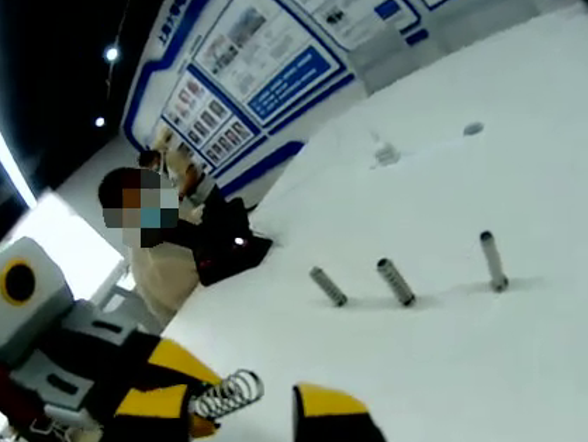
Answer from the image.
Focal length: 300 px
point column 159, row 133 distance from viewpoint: 368.4 centimetres
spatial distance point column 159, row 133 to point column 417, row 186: 403.0 centimetres
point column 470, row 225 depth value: 27.6 centimetres
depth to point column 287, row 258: 51.8 centimetres
